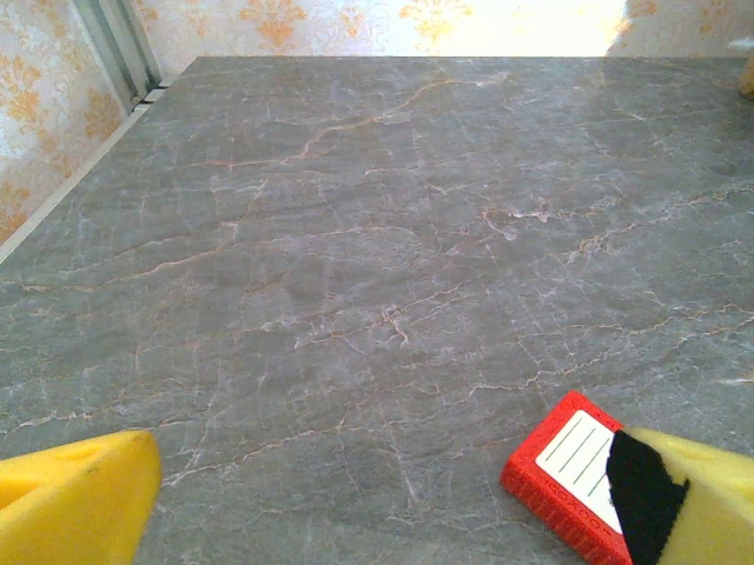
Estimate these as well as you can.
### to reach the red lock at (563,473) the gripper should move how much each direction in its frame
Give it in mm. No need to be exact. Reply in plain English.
58 mm right, 44 mm down and 35 mm forward in the gripper frame.

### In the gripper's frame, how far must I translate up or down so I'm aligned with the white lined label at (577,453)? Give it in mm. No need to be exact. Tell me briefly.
Shift 41 mm down.

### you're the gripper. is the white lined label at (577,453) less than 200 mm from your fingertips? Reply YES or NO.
YES

